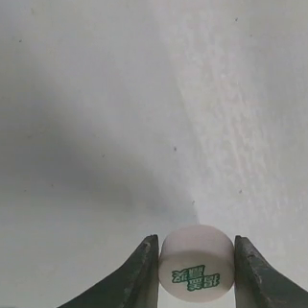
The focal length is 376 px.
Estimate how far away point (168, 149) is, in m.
0.158
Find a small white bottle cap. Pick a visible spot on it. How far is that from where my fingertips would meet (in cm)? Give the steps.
Where the fingertips would meet: pixel (198, 247), depth ≈ 14.9 cm
Small white bottle cap: pixel (196, 264), depth ≈ 13.7 cm
Ahead = object depth - fingertip depth = 13.7 - 14.9 = -1.2 cm
Right of the fingertips ≈ -0.1 cm
Down from the fingertips ≈ 0.5 cm
Straight-line distance = √(ahead² + right² + down²) = √((-1.2)² + (-0.1)² + 0.5²) = 1.3 cm
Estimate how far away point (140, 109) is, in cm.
14.9
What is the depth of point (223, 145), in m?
0.165
